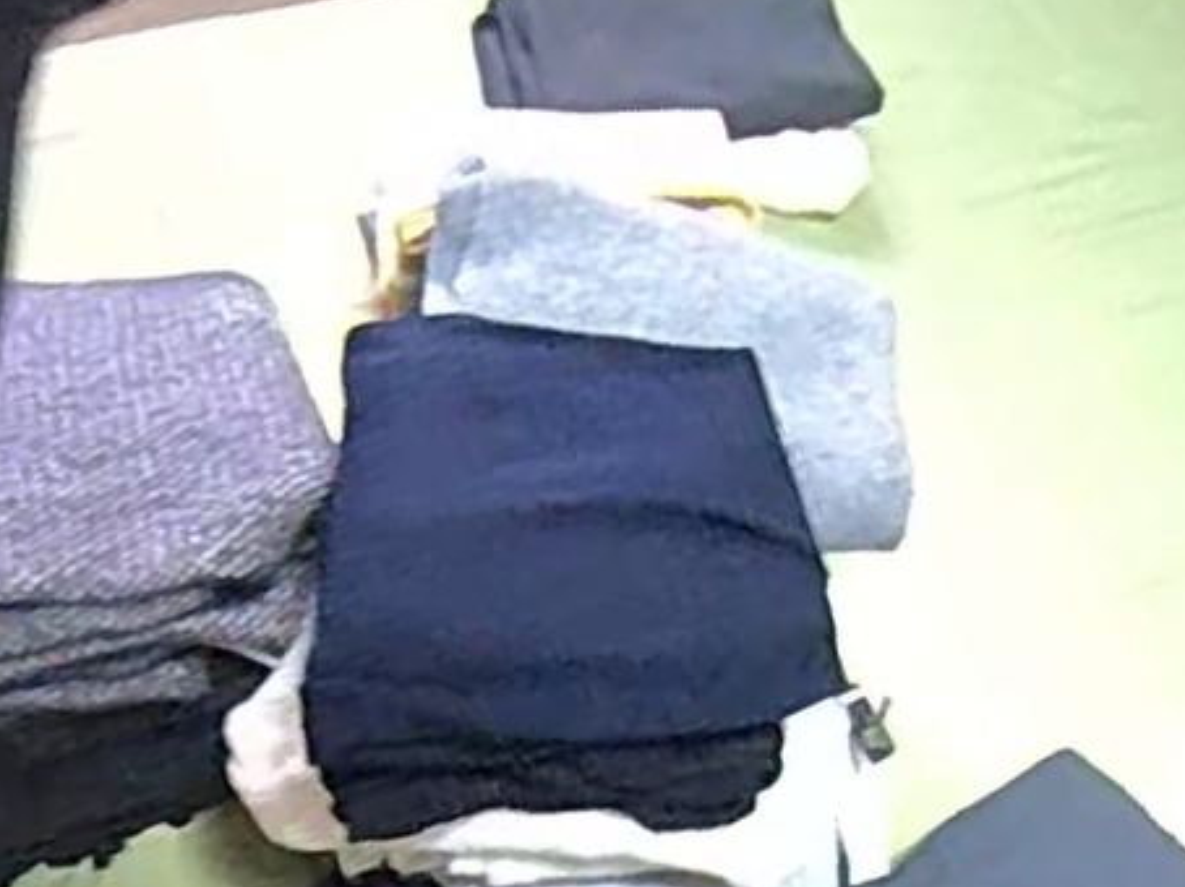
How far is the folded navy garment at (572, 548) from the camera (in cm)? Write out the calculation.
Edges: (304, 680), (843, 680)
Real size: about 26.6 cm
Size in the image = 843 - 304 = 539 px
Focal length: about 1630 px
Distance = focal length * real size / size in the image = 1630 * 26.6 / 539 = 80.4 cm
